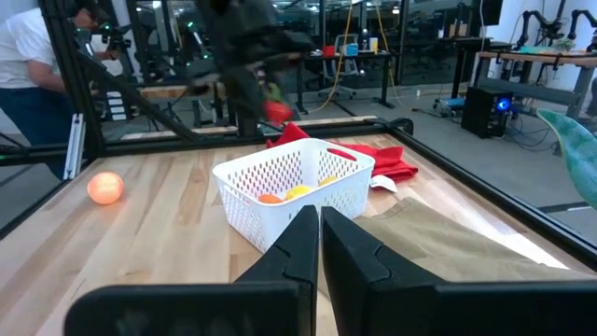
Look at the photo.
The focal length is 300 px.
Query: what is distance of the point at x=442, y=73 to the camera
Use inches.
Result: 173.7 in.
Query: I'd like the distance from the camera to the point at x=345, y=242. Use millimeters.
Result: 76 mm.
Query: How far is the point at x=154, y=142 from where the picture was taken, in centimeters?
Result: 75.1 cm.
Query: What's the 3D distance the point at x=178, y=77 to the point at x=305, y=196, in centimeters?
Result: 173.7 cm.
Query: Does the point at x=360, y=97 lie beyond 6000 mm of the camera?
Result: No.
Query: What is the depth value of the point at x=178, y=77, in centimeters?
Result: 181.5 cm.
